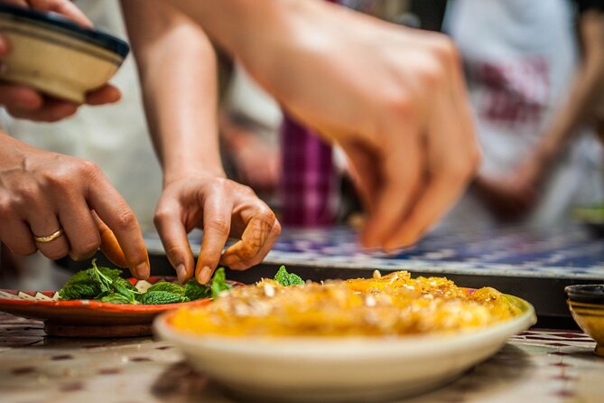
From the image, estimate how long the bowl rim @ 340,341 really is. [centimeters] Number only.
Answer: 24.2
Estimate the distance between the camera and the brown ceramic bowl @ 589,311. [centimeters] Number only.
Answer: 78.1
